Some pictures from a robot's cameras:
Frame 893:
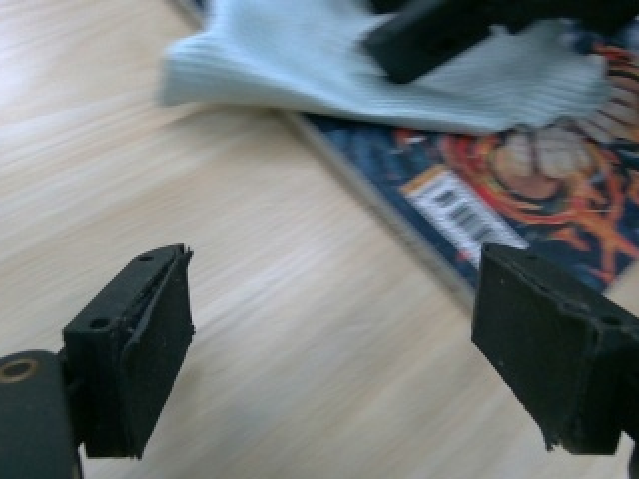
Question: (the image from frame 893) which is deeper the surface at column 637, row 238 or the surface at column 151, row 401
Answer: the surface at column 637, row 238

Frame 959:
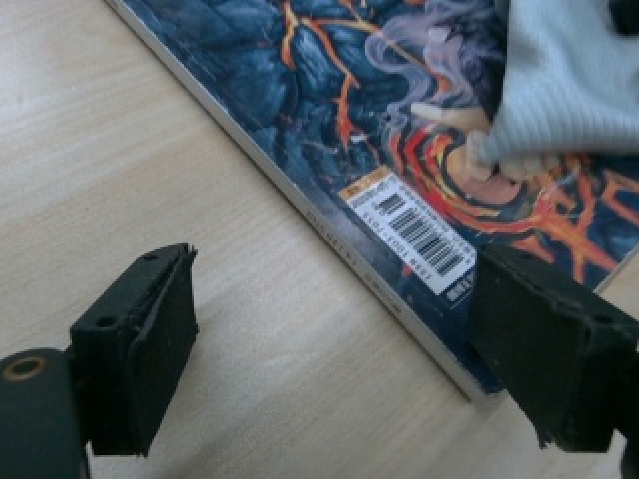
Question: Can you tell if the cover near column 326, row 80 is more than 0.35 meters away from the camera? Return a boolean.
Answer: false

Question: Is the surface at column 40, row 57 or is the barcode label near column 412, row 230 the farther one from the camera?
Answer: the surface at column 40, row 57

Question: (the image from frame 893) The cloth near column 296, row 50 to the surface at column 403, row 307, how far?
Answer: 0.097 meters

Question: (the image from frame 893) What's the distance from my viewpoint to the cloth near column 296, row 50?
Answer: 0.154 meters

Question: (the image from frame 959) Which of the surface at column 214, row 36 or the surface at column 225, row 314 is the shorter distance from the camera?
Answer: the surface at column 225, row 314

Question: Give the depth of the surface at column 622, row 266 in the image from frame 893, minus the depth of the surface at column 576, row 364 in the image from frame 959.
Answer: 0.077 meters

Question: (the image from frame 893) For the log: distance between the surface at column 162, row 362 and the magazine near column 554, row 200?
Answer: 0.137 meters

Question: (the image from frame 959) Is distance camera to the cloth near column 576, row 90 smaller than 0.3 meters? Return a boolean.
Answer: true

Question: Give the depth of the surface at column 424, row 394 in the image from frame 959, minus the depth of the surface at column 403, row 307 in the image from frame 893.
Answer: -0.024 meters

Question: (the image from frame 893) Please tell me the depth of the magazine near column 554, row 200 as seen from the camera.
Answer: 0.152 meters

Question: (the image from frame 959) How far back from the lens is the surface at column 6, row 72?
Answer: 0.143 meters

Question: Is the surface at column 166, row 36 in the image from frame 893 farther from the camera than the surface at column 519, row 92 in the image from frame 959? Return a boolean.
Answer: true

